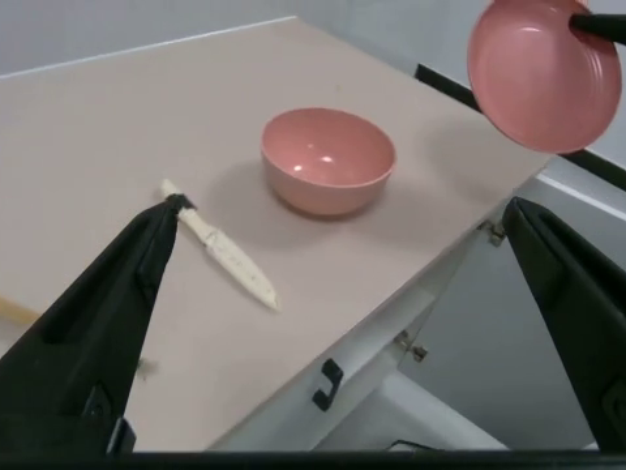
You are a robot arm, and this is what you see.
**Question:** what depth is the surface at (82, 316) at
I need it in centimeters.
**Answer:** Close to 8.7cm.

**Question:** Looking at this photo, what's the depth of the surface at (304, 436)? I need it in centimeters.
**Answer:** Maybe 61.5cm.

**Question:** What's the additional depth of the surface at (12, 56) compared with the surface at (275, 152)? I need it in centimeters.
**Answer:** By about 9.7cm.

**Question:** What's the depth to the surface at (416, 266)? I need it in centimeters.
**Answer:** It's 44.7cm away.

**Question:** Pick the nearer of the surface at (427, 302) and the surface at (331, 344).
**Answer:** I'd say the surface at (331, 344).

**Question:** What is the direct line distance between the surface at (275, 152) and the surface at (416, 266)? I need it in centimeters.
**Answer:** Straight line: 20.5cm.

